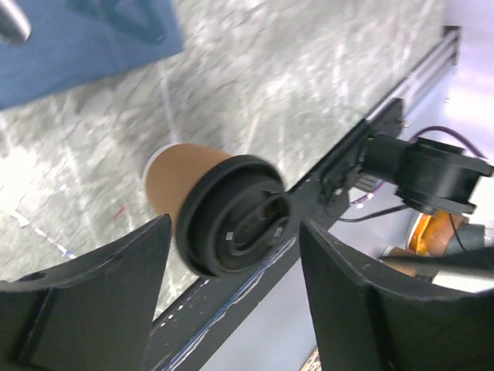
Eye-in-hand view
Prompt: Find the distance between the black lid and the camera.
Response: 17.9 centimetres.

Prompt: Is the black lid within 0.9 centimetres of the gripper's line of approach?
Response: No.

